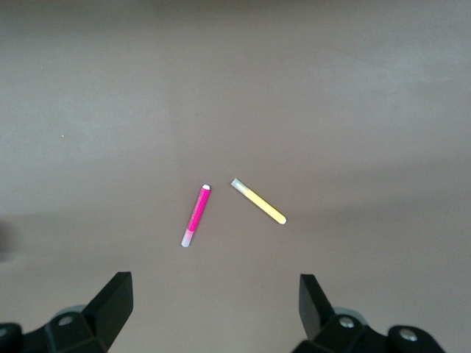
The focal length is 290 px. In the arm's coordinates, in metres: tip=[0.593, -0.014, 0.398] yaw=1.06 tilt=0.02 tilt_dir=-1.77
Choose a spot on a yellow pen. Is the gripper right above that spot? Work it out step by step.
Yellow pen: at (243, 189)
Where the gripper would land: (234, 182)
Error right in the picture ≈ 0.018 m
Error up in the picture ≈ -0.013 m
Picture right, in the arm's axes = (cos(yaw), sin(yaw)) = (cos(1.06), sin(1.06)) = (0.489, 0.872)
Picture up, in the arm's axes = (-sin(yaw), cos(yaw)) = (-0.872, 0.489)
Move = error right × picture right + error up × picture up = 0.018 × (0.489, 0.872) + (-0.013) × (-0.872, 0.489) = (0.020, 0.009) m
Target = tip + move = (0.593, -0.014) + (0.020, 0.009) = (0.613, -0.005) m
Distance to move = √(0.020² + 0.009²) = 0.022 m
Lined up (within 0.02 m)? 0.022 ≥ 0.02, so no
